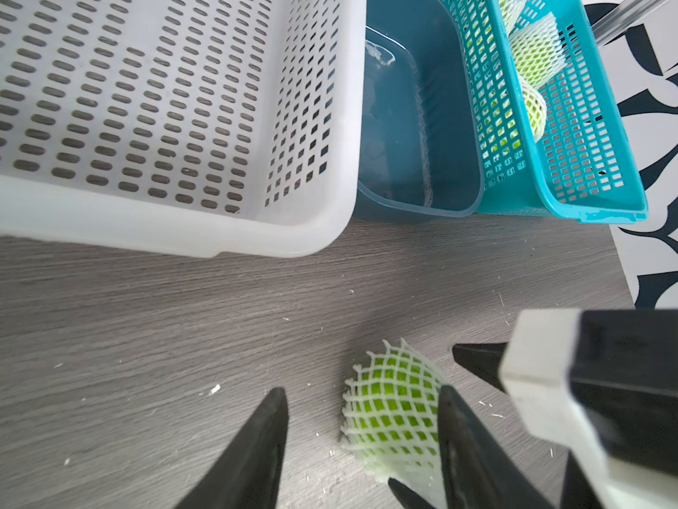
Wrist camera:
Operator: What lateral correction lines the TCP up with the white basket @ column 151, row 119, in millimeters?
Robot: Left by 146mm
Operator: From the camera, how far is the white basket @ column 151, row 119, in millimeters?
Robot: 206mm
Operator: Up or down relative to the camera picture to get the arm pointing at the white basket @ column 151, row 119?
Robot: Up
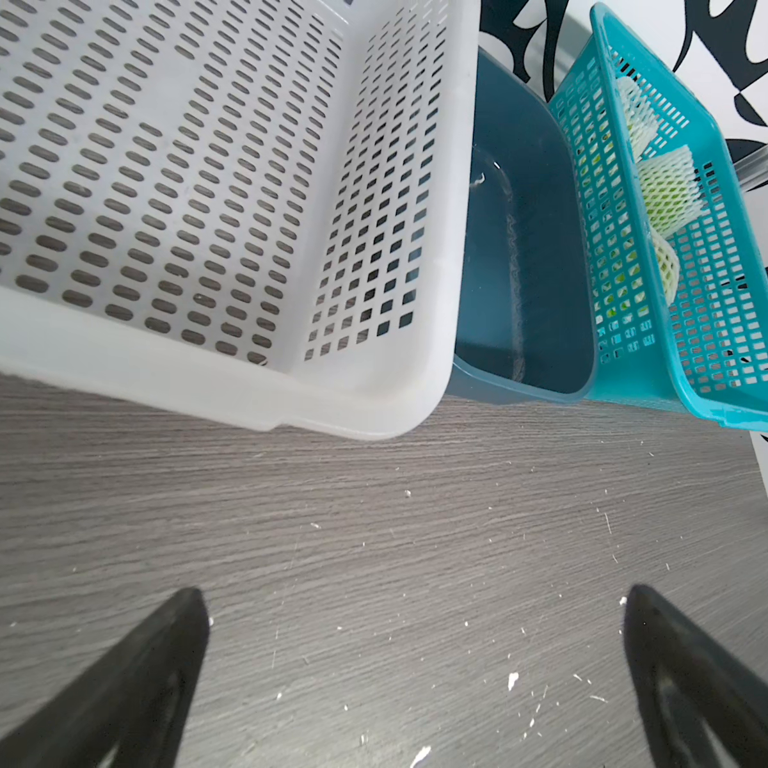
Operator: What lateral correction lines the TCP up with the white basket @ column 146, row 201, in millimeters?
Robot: Left by 131mm
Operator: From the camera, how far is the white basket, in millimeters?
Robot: 215mm
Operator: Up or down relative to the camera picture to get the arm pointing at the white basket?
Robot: Up
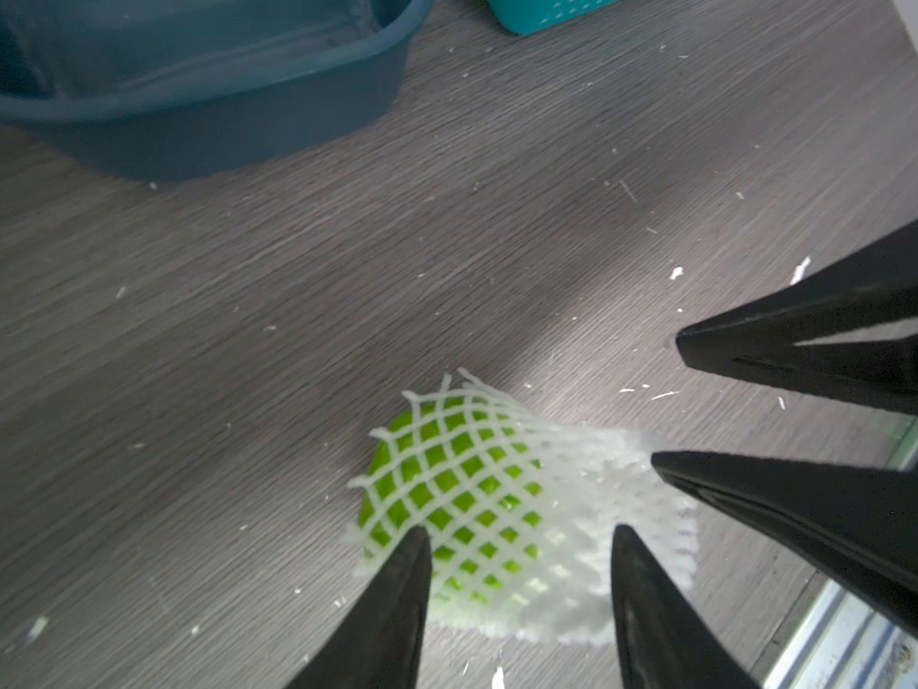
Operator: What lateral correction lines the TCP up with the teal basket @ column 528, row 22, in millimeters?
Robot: Right by 8mm
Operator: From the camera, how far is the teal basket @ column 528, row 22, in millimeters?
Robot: 207mm
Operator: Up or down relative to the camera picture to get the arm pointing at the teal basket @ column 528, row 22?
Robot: Up
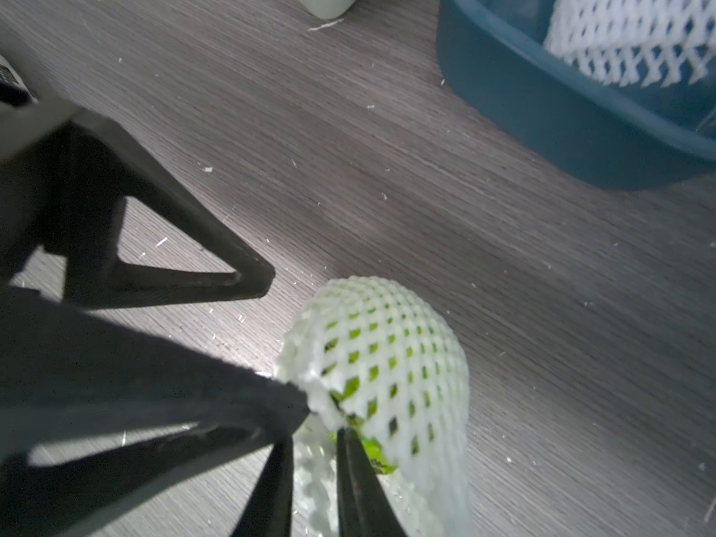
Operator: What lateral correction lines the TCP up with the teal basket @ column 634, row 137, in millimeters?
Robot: Right by 104mm
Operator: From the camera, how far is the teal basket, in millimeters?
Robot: 101mm
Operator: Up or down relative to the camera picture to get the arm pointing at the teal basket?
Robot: Up
